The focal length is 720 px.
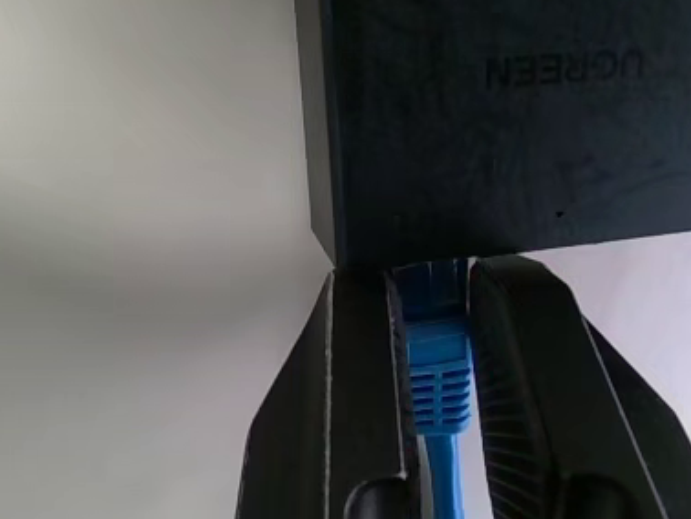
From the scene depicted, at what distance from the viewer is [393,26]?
71 mm

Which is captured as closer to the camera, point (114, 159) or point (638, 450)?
point (638, 450)

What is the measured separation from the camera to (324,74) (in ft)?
0.24

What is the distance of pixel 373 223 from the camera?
7.9 cm

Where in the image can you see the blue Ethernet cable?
(437, 377)

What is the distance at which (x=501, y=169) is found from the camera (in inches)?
3.14

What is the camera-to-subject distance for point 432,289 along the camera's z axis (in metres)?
0.09

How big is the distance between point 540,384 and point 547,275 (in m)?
0.02

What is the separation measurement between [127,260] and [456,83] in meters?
0.05

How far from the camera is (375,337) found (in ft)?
0.24

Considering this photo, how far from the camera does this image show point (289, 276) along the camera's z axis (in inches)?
3.94

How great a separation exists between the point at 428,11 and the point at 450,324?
0.121ft

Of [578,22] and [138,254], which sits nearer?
[578,22]

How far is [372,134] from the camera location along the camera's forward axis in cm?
7.5

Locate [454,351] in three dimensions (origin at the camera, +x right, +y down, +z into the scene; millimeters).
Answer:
(13, 11, 89)

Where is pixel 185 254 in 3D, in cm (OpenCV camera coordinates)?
(-2.1, -0.1, 9.7)
